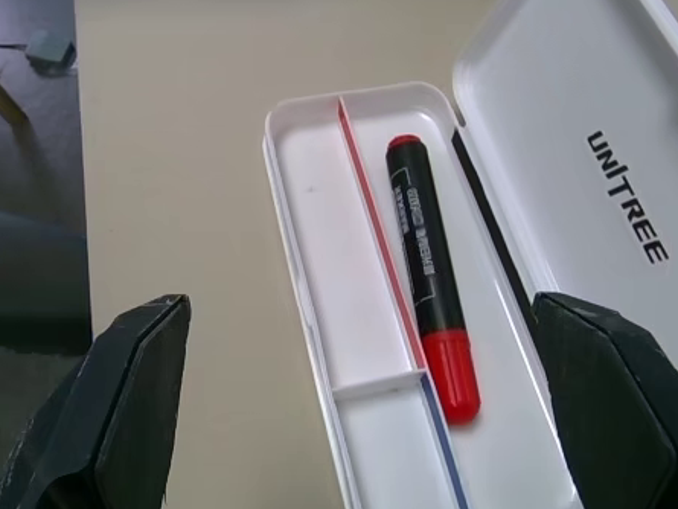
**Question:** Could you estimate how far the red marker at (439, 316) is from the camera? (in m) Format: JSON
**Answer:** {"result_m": 0.226}

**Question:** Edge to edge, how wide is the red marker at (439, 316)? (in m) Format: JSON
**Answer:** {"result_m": 0.017}

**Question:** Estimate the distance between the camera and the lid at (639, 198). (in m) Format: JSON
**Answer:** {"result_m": 0.199}

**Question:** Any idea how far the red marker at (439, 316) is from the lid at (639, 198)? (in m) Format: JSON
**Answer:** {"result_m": 0.079}

